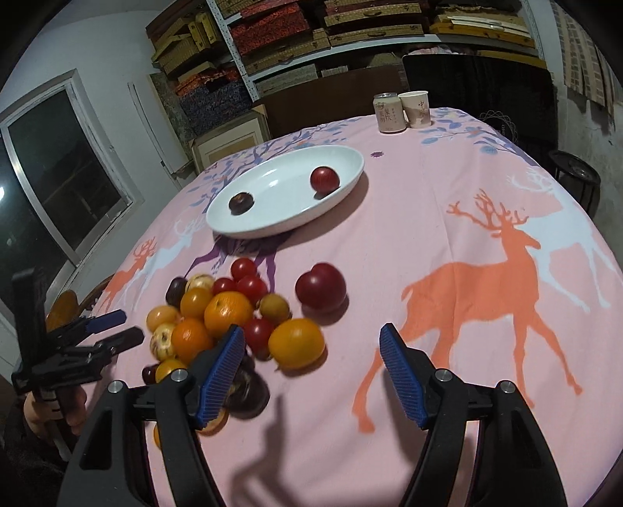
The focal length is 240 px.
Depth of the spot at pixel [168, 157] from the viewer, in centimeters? That's 135.8 cm.
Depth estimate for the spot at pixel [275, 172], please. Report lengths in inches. I'd say 17.2 in.
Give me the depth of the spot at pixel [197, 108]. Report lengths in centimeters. About 135.4 cm from the camera.
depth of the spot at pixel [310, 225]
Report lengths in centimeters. It's roughly 29.8 cm from the lens.
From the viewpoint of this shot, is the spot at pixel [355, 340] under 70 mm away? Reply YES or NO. NO
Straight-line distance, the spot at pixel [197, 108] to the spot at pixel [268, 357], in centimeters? That's roughly 189.7 cm.
